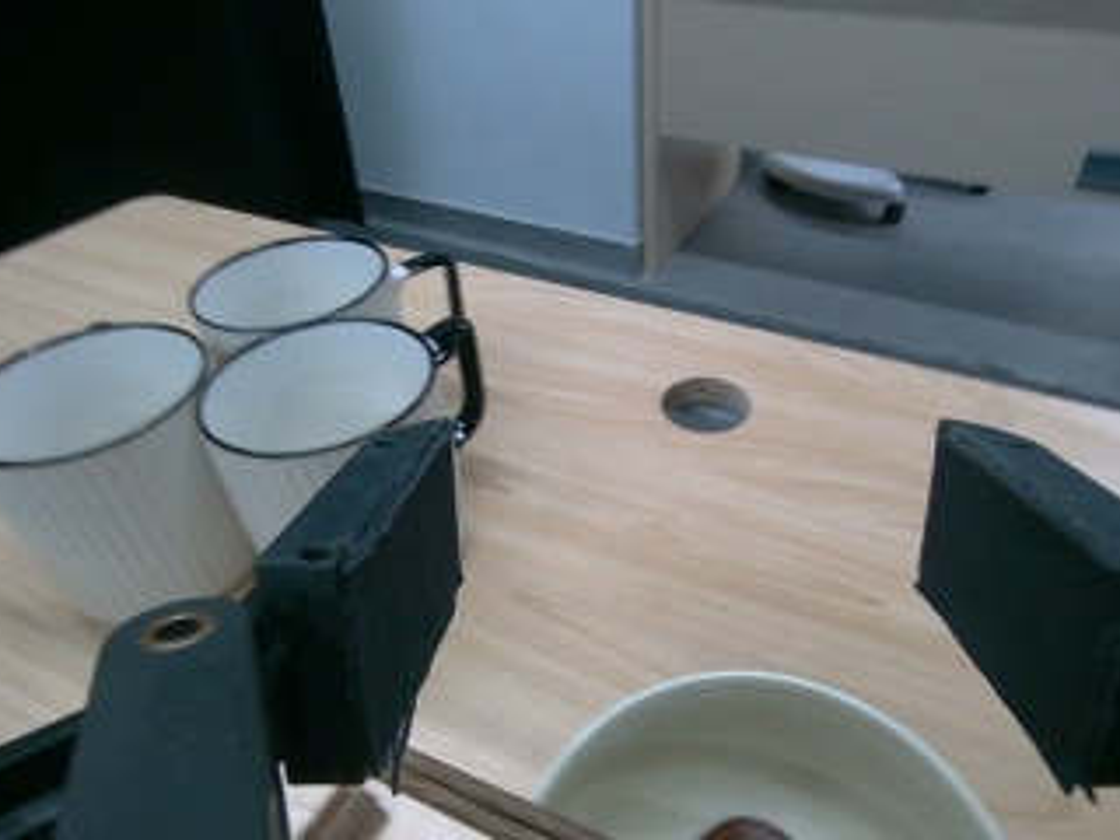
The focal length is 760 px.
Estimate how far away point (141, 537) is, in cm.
28.1
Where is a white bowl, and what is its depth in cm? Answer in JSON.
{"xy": [726, 743], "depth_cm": 22.4}
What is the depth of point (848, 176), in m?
1.89
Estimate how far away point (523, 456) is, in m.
0.39
